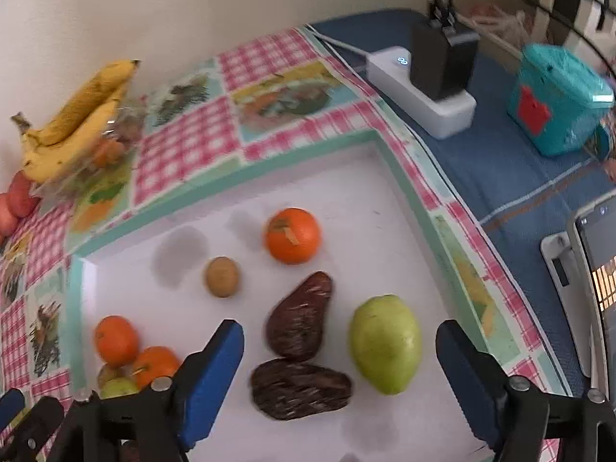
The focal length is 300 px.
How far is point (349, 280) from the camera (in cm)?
18.7
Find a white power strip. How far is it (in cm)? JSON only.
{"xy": [449, 116], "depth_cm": 21.7}
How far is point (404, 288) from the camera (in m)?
0.18
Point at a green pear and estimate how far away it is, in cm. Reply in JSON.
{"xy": [385, 337], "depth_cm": 13.8}
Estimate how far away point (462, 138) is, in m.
0.23
